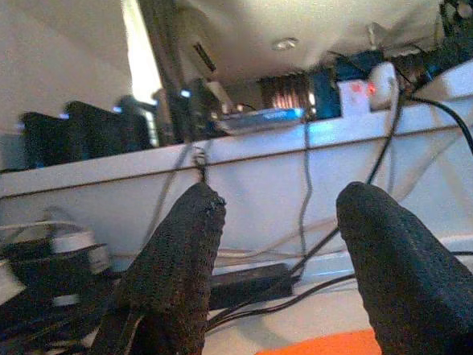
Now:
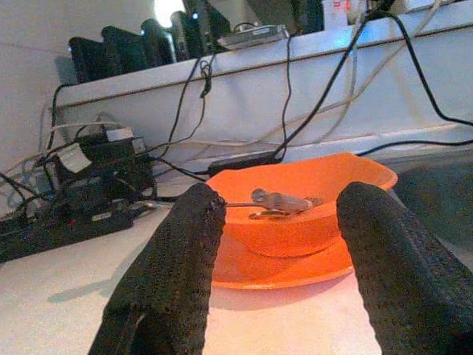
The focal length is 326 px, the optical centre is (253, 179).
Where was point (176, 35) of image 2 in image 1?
[160, 114]
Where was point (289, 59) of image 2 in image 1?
[307, 148]
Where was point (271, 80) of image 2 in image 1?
[284, 173]
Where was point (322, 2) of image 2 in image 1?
[339, 84]
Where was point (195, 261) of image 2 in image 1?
on the gripper
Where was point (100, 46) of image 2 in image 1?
[62, 124]
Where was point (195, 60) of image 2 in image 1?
[186, 146]
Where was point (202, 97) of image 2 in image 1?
hidden
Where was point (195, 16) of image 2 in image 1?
[184, 94]
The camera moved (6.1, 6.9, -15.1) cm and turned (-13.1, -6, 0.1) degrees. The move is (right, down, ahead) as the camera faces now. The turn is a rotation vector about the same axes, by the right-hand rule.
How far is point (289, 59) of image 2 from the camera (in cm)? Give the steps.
Same point in image 1: (307, 148)
Lens distortion: small
Without the rotation = (307, 148) rotated by (13.1, 6, -0.1) degrees = (347, 68)
Disparity in x = 347 - 289 = 58 px
Pixels from centre = 347 - 253 = 94 px
Depth = (focal length · move right - pixels from centre · move ahead) / disparity = (326 · 6.1 - 94 · (-15.1)) / 58 = (1988.6 - (-1419.4)) / 58 = 3408 / 58 = 58.8 cm
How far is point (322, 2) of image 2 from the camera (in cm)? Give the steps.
Same point in image 1: (339, 84)
Lens distortion: small
Without the rotation = (339, 84) rotated by (13.1, 6, -0.1) degrees = (388, -10)
Disparity in x = 388 - 322 = 66 px
Pixels from centre = 388 - 253 = 135 px
Depth = (focal length · move right - pixels from centre · move ahead) / disparity = (326 · 6.1 - 135 · (-15.1)) / 66 = (1988.6 - (-2038.5)) / 66 = 4027.1 / 66 = 61.0 cm
